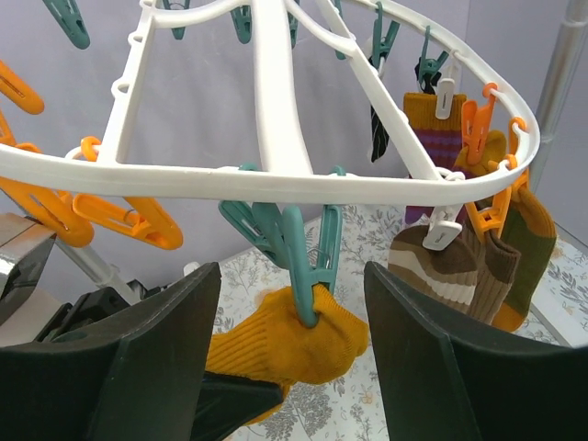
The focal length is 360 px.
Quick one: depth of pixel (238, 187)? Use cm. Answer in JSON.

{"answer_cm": 13.9}

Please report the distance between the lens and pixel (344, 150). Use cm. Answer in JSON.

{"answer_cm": 68.8}

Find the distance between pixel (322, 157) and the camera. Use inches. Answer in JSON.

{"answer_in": 26.7}

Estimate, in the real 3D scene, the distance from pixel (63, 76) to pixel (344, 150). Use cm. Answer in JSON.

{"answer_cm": 45.6}

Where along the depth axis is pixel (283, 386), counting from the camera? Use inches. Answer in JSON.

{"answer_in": 8.4}

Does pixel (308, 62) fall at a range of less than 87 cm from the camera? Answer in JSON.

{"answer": true}

